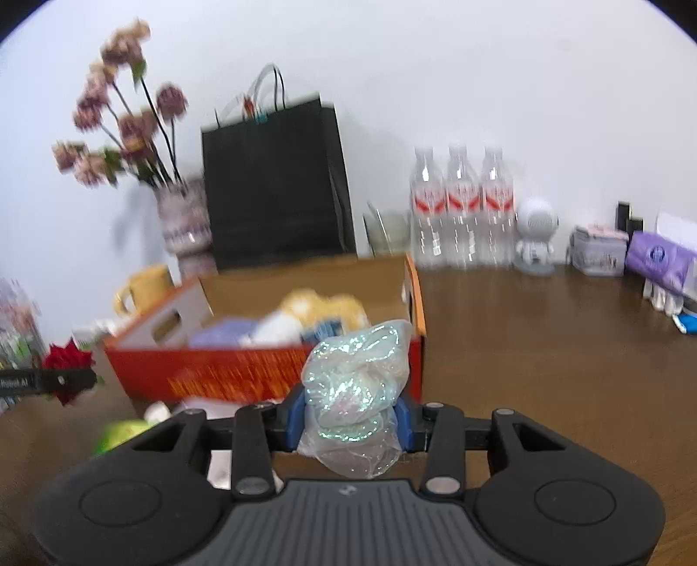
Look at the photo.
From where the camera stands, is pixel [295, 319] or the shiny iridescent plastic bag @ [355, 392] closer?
shiny iridescent plastic bag @ [355, 392]
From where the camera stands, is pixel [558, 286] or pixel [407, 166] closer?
pixel [558, 286]
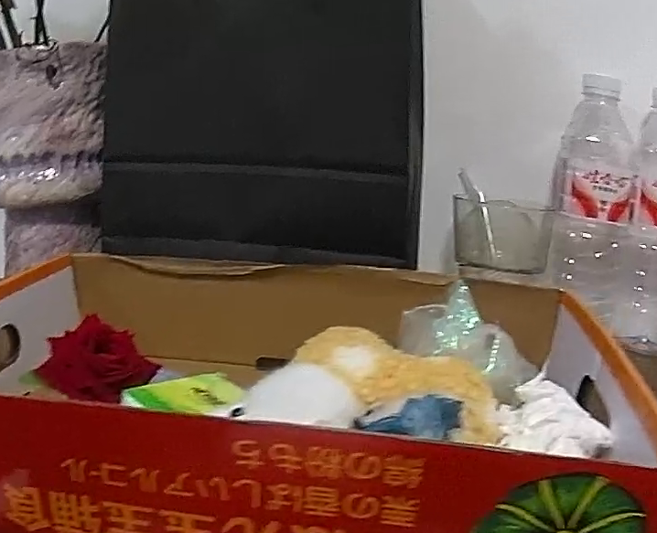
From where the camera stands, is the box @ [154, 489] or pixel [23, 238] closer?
box @ [154, 489]
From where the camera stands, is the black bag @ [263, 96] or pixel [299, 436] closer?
pixel [299, 436]
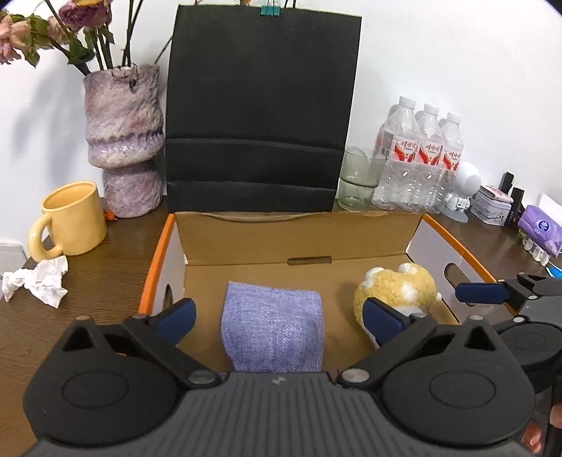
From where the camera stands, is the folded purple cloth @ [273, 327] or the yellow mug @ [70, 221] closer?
folded purple cloth
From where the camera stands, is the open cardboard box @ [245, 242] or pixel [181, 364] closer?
pixel [181, 364]
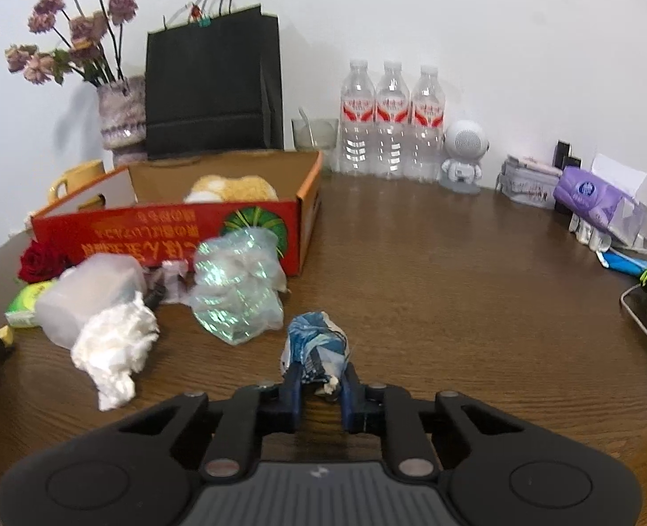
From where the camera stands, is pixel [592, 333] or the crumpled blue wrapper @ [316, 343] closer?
crumpled blue wrapper @ [316, 343]
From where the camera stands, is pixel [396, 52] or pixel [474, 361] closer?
pixel [474, 361]
